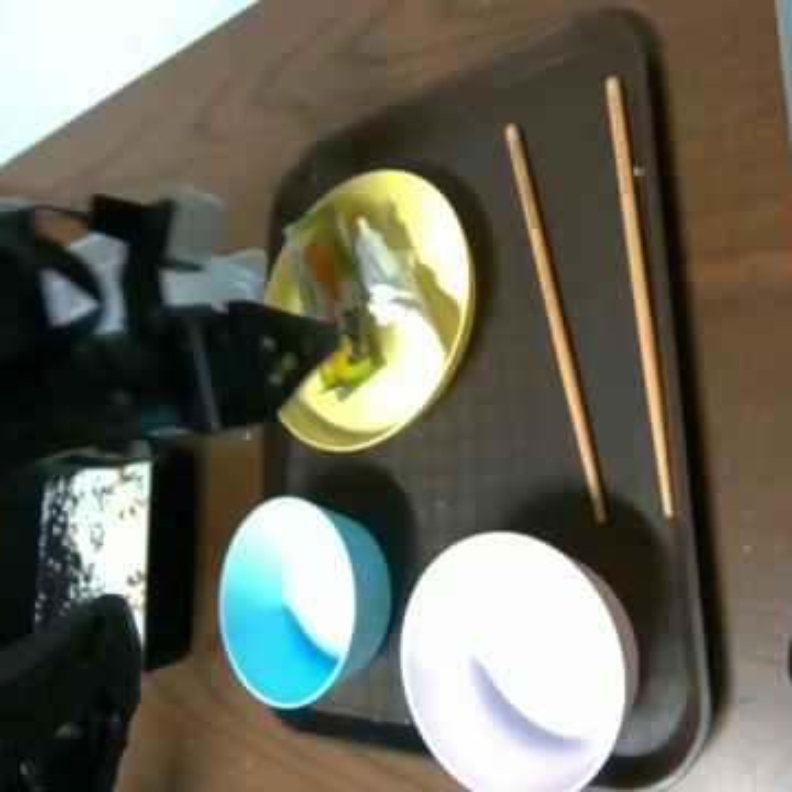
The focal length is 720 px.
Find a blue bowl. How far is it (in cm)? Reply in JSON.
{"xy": [304, 592], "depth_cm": 47.0}
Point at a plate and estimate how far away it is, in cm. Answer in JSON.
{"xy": [386, 196], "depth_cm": 47.0}
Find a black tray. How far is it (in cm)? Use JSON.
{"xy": [474, 474], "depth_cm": 40.8}
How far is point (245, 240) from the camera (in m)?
0.58
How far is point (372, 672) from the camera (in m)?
0.43
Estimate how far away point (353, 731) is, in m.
0.43
